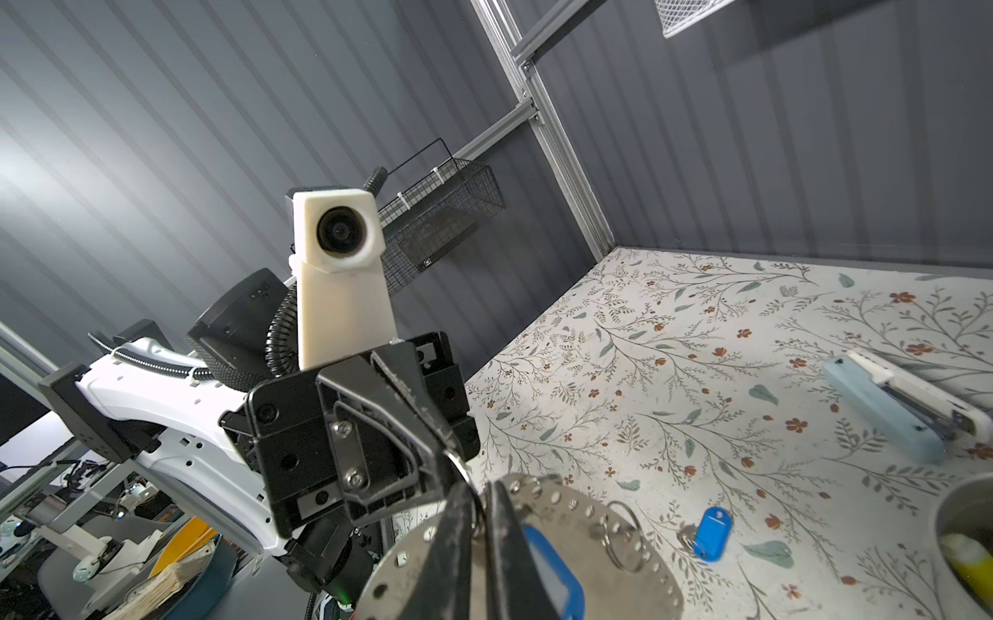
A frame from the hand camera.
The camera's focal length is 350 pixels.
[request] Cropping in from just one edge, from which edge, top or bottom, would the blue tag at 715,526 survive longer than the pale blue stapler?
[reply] top
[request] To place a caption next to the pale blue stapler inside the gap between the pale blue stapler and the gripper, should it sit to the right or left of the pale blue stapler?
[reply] left
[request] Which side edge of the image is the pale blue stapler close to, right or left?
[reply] right
